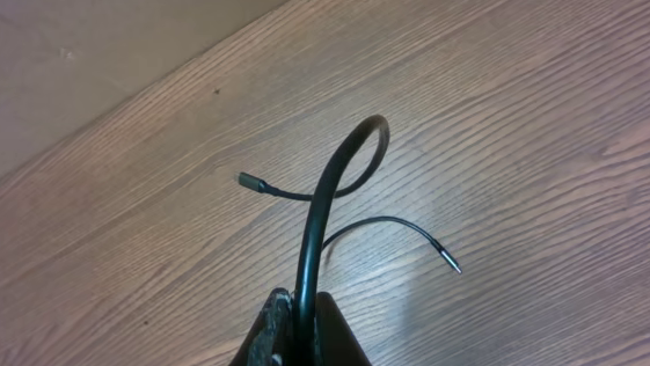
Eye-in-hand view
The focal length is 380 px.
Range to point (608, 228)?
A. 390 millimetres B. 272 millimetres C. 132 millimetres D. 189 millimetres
A. 390 millimetres
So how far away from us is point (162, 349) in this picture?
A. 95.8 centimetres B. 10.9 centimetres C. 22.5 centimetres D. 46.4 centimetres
D. 46.4 centimetres
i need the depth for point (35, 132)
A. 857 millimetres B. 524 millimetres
B. 524 millimetres
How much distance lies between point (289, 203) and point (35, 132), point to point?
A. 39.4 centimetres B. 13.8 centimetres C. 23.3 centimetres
A. 39.4 centimetres
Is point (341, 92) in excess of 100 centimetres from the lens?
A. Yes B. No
B. No
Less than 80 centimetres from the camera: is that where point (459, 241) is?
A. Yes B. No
A. Yes
